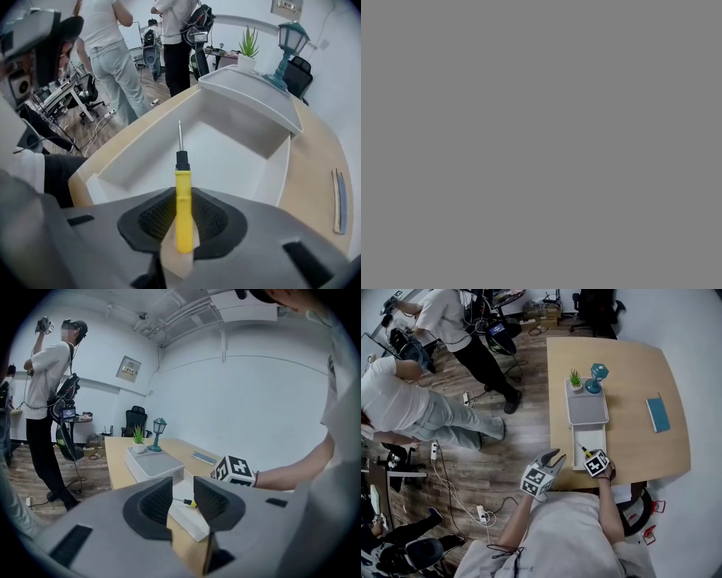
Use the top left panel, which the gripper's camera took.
**Work out how far the open box @ x=130, y=165 is from the camera's viewpoint.**
About 121 millimetres.

**Work out how far the screwdriver @ x=182, y=200 is from the camera's viewpoint.**
About 104 millimetres.

**Work out how far the surface at x=100, y=195 is from the camera's viewpoint.**
About 83 millimetres.

